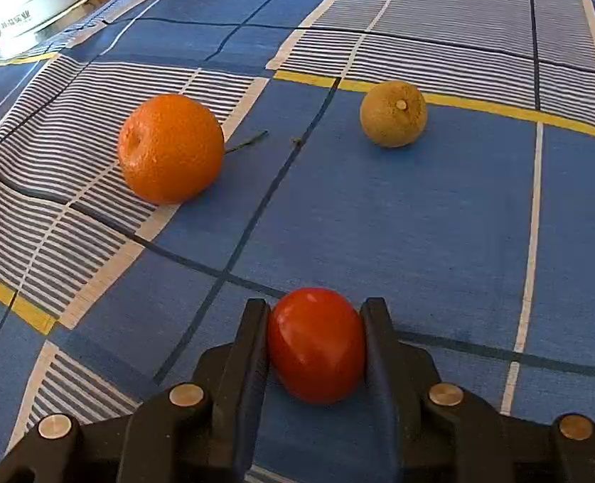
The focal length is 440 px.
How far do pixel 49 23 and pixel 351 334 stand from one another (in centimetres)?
37.9

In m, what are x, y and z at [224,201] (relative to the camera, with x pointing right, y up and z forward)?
(-0.027, 0.015, 0.163)

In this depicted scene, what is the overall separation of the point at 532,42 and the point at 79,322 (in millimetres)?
248

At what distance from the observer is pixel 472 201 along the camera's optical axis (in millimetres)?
144

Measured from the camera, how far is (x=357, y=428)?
10.7 centimetres

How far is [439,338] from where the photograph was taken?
0.119 m

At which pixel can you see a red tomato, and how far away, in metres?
(315, 353), 0.104 metres

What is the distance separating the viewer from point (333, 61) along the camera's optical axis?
206 mm

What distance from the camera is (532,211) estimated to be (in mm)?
137

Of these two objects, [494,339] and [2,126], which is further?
[2,126]

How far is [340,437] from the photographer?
10.7 cm

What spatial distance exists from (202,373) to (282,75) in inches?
6.28

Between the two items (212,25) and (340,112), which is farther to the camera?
(212,25)

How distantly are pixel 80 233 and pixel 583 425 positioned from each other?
0.176 m

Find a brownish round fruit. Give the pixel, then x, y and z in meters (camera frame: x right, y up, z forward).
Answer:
[392, 114], at (0.035, 0.046, 0.152)

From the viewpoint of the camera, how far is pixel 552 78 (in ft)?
0.570

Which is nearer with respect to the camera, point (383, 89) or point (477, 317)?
point (477, 317)

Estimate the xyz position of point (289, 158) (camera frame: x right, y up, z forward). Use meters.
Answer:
(-0.003, 0.033, 0.171)

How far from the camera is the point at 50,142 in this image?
204 millimetres
